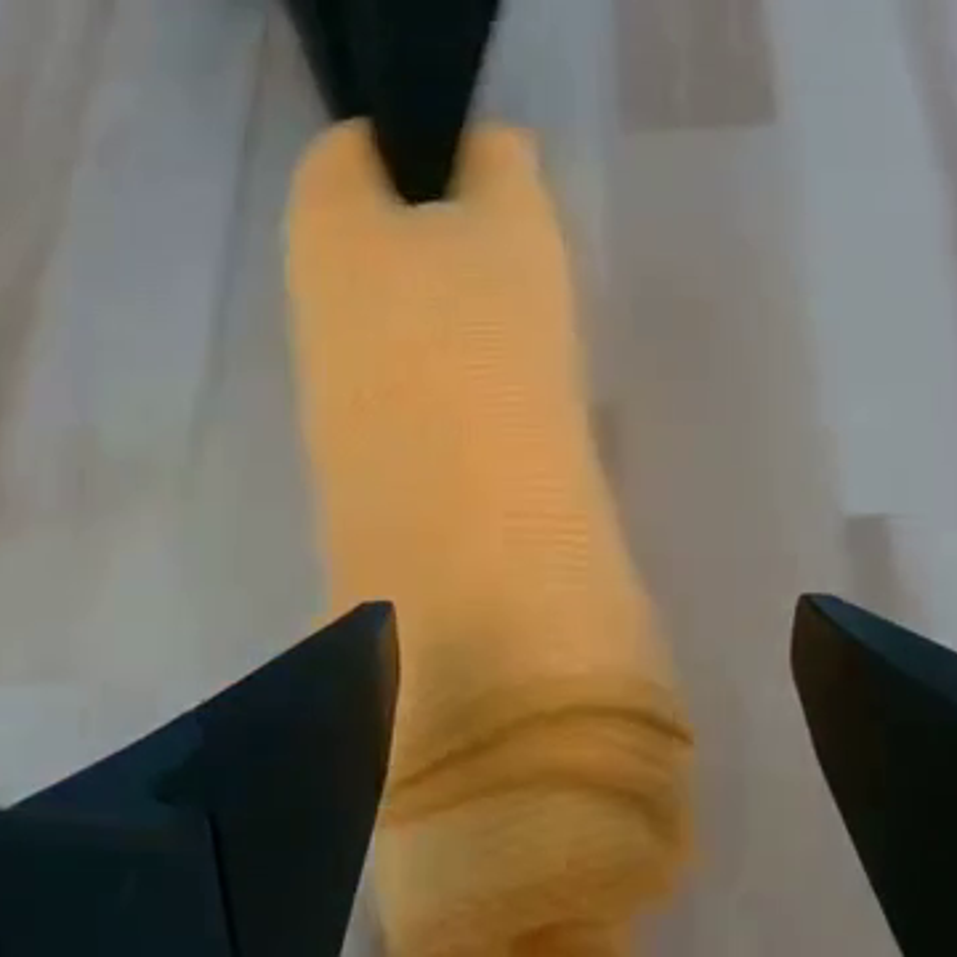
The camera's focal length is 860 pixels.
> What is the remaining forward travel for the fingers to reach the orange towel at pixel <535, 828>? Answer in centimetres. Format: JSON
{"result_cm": 0.8}
